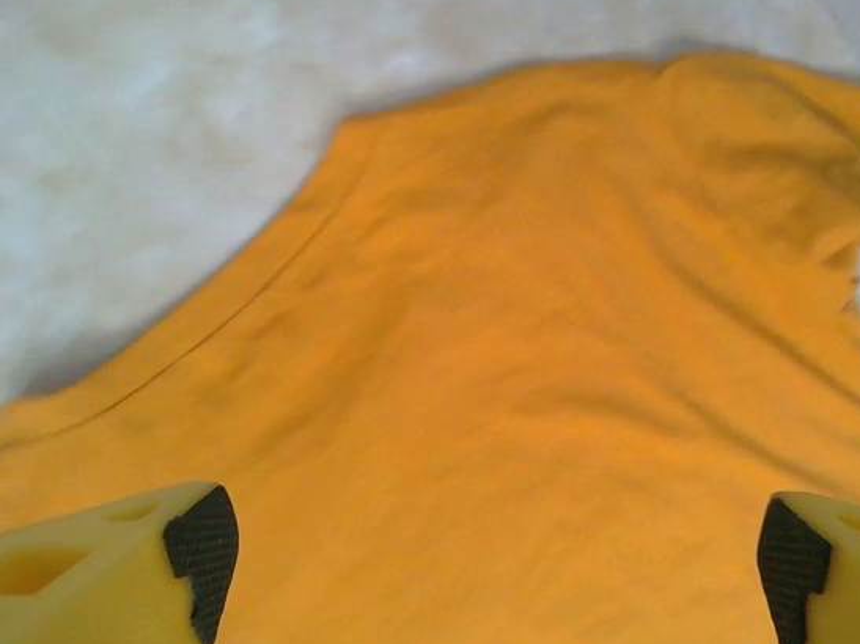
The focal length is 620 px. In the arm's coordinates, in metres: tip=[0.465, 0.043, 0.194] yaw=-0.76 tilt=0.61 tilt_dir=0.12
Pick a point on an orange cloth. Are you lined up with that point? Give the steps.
Orange cloth: pixel (500, 393)
Going straight down, the gripper lands at: (324, 374)
Offset right in the picture: about 0.080 m
Offset up in the picture: about -0.011 m
Picture right, in the arm's axes = (cos(yaw), sin(yaw)) = (cos(-0.76), sin(-0.76)) = (0.725, -0.689)
Picture up, in the arm's axes = (-sin(yaw), cos(yaw)) = (0.689, 0.725)
Move = offset right * picture right + offset up * picture up = 0.080 * (0.725, -0.689) + (-0.011) * (0.689, 0.725) = (0.050, -0.063) m
Goal = tip + move = (0.465, 0.043) + (0.050, -0.063) = (0.515, -0.020) m
Length of the move = sqrt(0.050^2 + (-0.063)^2) = 0.080 m
Lined up (within 0.02 m)? 0.080 >= 0.02, so no
